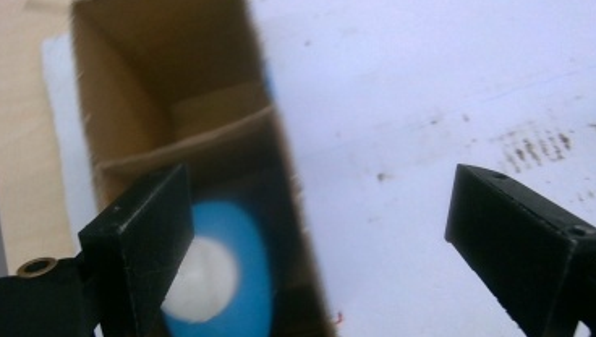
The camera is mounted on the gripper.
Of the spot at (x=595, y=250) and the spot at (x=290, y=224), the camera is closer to the spot at (x=595, y=250).
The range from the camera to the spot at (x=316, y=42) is 36.4cm.
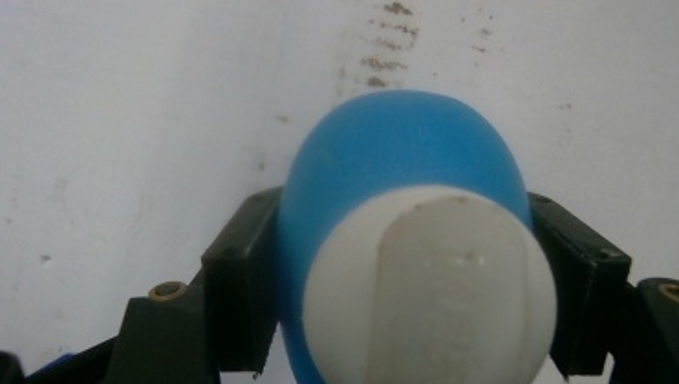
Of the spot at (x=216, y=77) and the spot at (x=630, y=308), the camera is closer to the spot at (x=630, y=308).
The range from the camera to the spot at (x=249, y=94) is 24.4cm.
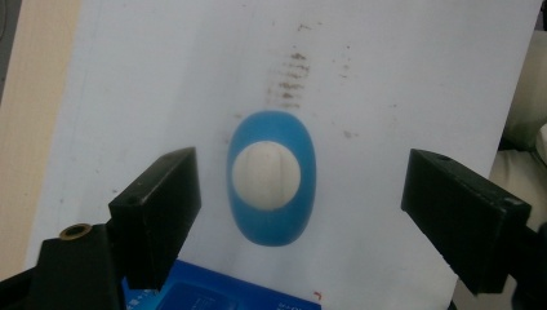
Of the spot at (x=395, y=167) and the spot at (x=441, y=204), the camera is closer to the spot at (x=441, y=204).
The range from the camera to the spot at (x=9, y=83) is 35.6cm.
